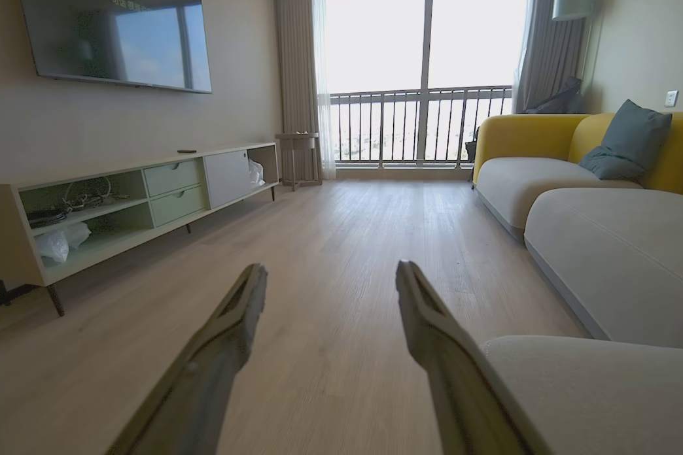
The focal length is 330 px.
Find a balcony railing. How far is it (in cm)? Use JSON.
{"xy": [397, 127], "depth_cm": 324.8}
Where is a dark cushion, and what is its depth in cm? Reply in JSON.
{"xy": [621, 159], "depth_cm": 131.8}
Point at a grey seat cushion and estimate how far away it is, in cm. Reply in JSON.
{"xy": [615, 398], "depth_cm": 32.0}
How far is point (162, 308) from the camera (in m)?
1.169
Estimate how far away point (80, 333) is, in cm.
104.0
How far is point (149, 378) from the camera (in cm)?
84.4
